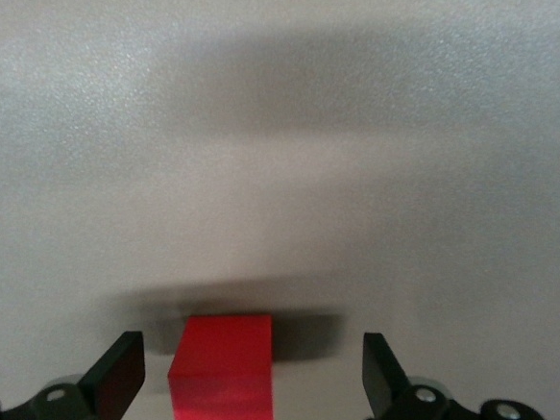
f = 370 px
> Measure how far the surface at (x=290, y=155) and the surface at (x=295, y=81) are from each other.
around 1.0 inches
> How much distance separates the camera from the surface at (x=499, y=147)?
around 5.2 inches
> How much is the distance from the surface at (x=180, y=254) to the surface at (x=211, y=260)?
around 0.5 inches
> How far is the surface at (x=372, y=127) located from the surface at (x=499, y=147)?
around 1.8 inches
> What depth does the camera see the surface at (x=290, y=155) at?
around 5.2 inches
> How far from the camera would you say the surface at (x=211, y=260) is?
around 5.6 inches
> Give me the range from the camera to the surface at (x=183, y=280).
around 5.7 inches
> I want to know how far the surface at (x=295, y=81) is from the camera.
around 4.9 inches
